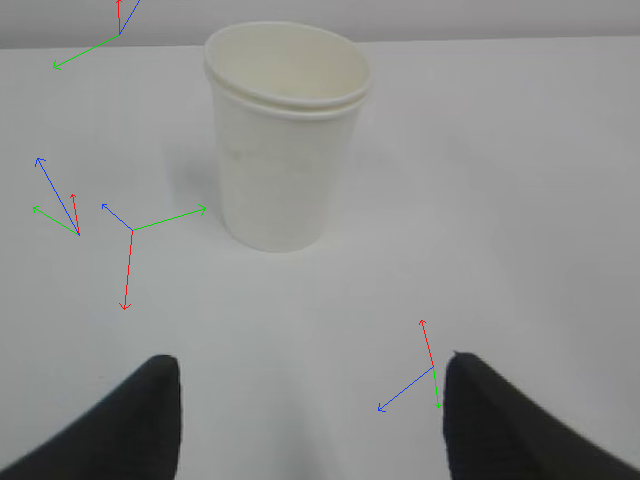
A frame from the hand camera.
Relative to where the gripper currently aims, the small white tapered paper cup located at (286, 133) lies 1 cm left and 4 cm up.
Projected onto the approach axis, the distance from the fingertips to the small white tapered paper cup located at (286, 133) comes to 12 cm.
